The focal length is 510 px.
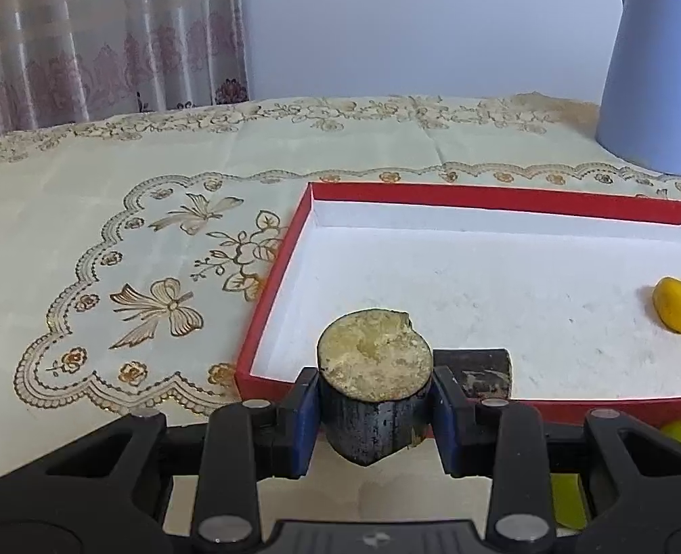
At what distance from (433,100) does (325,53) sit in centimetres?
67.5

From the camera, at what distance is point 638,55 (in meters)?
0.425

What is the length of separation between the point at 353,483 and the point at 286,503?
29 millimetres

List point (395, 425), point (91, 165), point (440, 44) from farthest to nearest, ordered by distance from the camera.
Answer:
point (440, 44), point (91, 165), point (395, 425)

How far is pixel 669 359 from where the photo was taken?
0.800 feet

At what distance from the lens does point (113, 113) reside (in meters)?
0.950

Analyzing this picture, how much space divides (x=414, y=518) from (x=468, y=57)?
1.109 m

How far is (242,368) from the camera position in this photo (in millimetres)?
216

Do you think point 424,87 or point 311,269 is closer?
point 311,269

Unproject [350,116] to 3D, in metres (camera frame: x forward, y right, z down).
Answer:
(0.573, 0.011, -0.187)

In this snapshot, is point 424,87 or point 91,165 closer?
point 91,165

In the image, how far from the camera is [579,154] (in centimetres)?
48.3

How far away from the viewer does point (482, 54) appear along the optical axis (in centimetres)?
105.8

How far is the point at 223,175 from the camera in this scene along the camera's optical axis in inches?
17.85

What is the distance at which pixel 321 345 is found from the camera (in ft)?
0.467

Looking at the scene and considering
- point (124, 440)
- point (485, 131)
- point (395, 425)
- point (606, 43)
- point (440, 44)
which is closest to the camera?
point (124, 440)

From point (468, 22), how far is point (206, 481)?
1.172m

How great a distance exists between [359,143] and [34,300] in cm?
33.9

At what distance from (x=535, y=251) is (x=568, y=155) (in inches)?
8.18

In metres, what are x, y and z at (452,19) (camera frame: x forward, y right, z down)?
(1.036, 0.250, -0.590)

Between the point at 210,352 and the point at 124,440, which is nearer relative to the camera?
the point at 124,440

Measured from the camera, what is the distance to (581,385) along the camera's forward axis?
0.234 m

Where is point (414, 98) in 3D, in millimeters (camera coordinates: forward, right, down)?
(640, 97, -237)
